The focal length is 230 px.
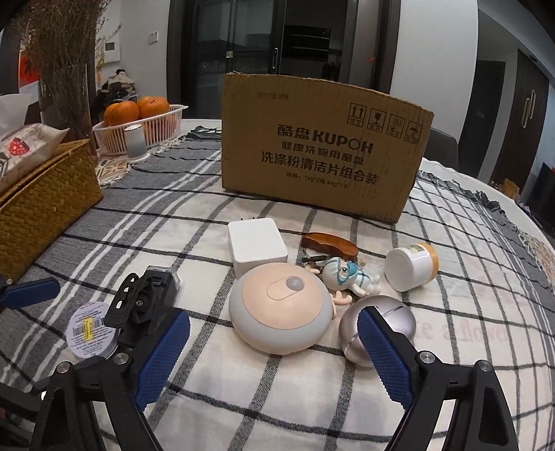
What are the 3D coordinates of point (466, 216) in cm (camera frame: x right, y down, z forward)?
(36.2, -2.7, 33.6)

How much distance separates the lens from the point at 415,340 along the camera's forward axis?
146 mm

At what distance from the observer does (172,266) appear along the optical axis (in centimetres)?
19.0

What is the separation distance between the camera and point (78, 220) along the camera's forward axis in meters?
0.23

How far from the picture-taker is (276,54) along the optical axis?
1251 mm

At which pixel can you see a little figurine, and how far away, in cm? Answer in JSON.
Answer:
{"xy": [348, 279], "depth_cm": 17.1}

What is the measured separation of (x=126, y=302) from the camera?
11.1 cm

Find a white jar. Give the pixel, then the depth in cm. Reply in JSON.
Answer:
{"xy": [412, 266], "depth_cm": 16.6}

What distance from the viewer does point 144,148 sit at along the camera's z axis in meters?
0.39

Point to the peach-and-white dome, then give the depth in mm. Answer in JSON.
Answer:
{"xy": [281, 311], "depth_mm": 131}

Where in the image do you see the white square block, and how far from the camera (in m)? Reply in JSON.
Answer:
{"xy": [256, 245], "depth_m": 0.189}

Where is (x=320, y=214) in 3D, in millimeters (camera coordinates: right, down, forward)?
(51, -13, 275)

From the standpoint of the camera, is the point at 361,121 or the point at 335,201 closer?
the point at 361,121

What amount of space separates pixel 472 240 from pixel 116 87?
212.8 cm

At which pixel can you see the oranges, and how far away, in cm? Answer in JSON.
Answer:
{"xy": [136, 110], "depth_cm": 40.1}

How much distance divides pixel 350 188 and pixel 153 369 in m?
0.25

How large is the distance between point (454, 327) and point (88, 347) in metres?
0.30

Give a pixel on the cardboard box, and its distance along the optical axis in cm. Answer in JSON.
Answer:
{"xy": [322, 157], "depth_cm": 24.1}

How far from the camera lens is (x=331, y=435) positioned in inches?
3.60

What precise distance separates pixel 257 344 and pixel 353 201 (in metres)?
0.20

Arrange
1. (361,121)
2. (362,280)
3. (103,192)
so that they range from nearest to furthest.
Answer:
(362,280) → (361,121) → (103,192)

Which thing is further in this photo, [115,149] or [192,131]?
[192,131]

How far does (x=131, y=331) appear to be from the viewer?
0.12m
